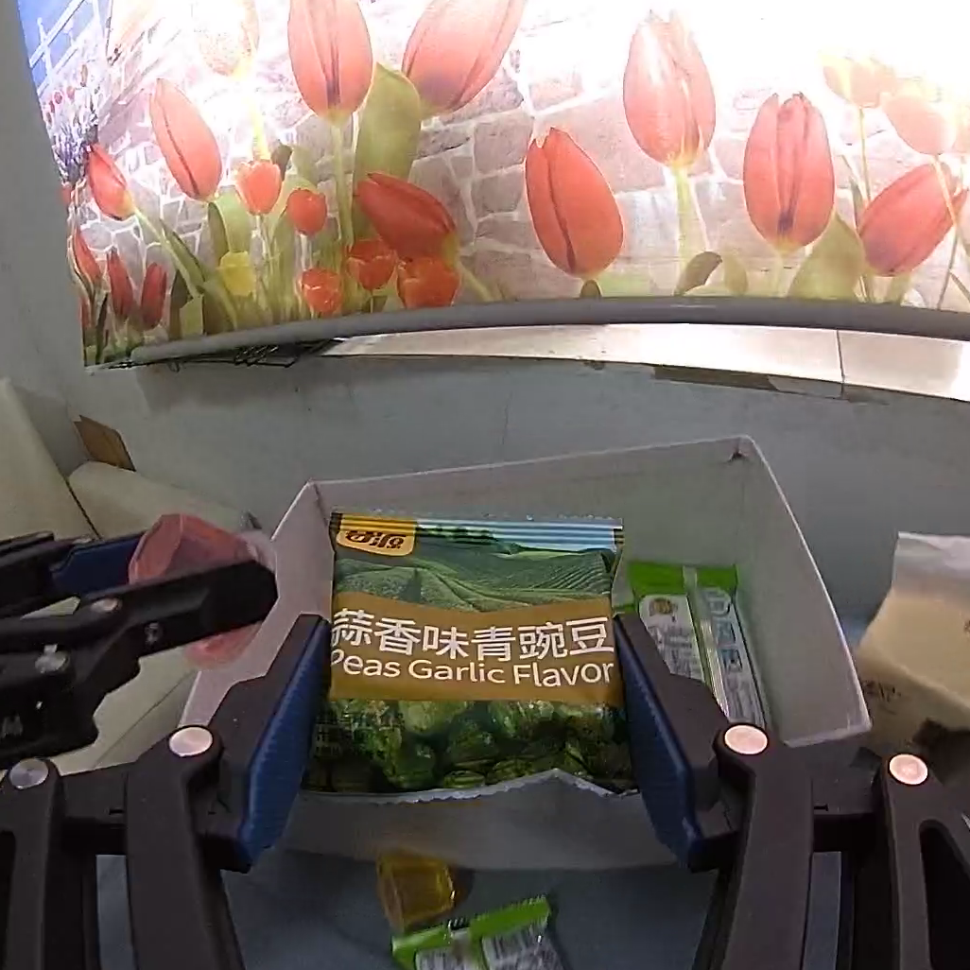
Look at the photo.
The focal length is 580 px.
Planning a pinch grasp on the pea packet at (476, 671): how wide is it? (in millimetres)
55 millimeters

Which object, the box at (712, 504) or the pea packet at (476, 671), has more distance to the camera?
the box

